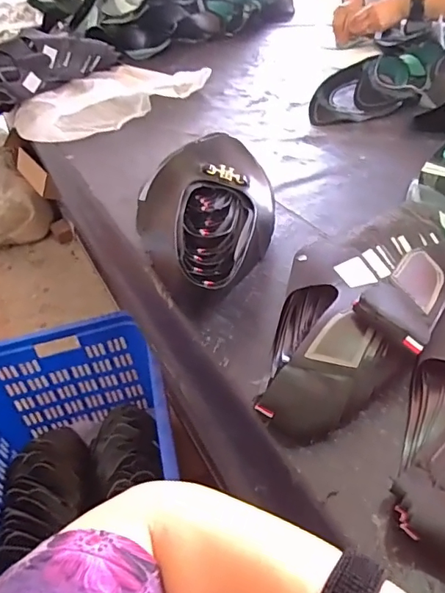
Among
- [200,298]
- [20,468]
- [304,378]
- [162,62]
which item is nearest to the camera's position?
[304,378]

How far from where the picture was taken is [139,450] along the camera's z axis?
3.702 ft

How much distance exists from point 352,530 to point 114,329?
909 millimetres

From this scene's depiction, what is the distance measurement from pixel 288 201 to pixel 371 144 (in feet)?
0.80

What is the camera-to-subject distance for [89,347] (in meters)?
1.21

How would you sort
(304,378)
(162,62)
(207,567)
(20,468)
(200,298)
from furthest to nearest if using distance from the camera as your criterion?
(162,62) > (20,468) > (200,298) > (304,378) > (207,567)

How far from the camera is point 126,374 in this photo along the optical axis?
1.28m

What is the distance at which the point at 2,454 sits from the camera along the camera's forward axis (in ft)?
4.05

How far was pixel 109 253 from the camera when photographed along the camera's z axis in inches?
33.32

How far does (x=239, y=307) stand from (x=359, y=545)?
0.29 meters

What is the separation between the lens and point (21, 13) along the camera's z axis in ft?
5.92

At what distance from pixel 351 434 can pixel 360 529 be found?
0.276 ft

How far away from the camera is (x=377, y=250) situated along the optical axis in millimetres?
541

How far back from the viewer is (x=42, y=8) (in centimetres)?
182.6

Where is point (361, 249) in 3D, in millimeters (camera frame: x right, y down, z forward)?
(159, -53, 548)

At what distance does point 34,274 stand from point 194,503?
5.911 feet

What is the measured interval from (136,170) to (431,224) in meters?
0.56

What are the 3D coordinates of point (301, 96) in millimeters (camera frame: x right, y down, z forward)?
(183, -463, 1108)

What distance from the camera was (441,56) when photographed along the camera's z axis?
3.201 ft

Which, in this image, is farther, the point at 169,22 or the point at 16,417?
the point at 169,22

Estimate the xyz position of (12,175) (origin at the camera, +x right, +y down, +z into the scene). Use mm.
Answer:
(-880, -511, 2106)

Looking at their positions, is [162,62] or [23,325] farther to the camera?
[23,325]

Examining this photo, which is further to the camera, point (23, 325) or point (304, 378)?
point (23, 325)
